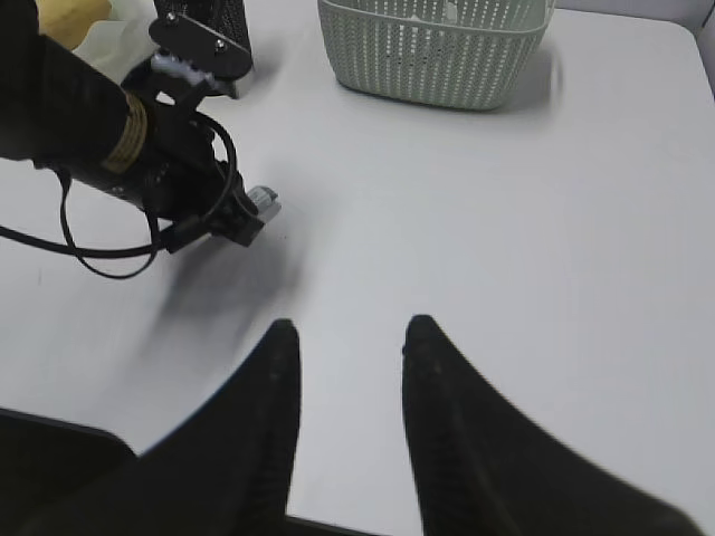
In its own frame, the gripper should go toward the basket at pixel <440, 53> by three inches right and one inch up.
